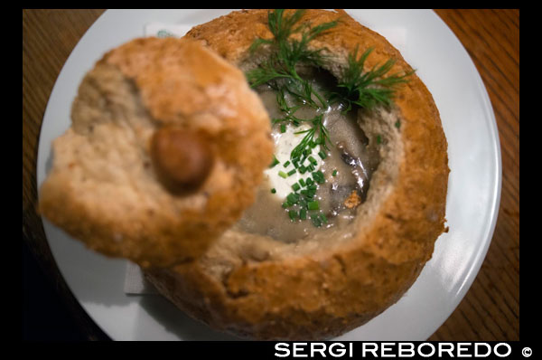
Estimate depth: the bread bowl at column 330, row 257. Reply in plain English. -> From where the picture was taken, the bread bowl at column 330, row 257 is about 26.6 cm away.
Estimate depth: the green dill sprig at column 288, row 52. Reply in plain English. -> From where the picture was taken, the green dill sprig at column 288, row 52 is about 28.7 cm away.
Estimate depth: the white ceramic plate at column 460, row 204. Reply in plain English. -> From where the picture was taken, the white ceramic plate at column 460, row 204 is about 34.8 cm away.
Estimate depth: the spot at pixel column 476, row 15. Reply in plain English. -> From where the picture was taken, the spot at pixel column 476, row 15 is about 38.8 cm away.
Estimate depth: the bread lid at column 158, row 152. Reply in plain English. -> From where the picture was taken, the bread lid at column 158, row 152 is about 22.6 cm away.
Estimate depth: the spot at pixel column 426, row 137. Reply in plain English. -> From where the picture was taken, the spot at pixel column 426, row 137 is about 28.3 cm away.
